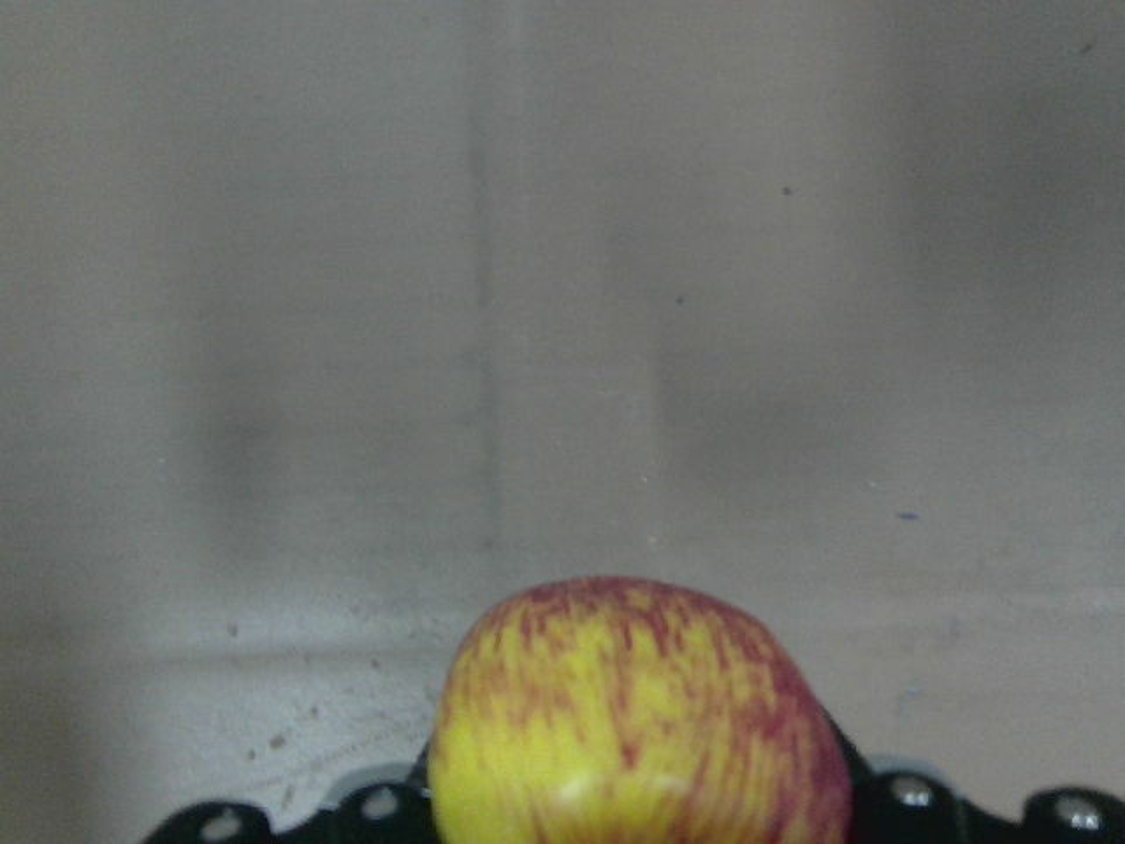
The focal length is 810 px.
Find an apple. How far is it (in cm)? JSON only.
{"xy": [619, 711], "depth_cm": 10.5}
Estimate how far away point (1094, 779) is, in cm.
26.4
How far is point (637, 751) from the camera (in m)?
0.10
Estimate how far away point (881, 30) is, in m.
0.25
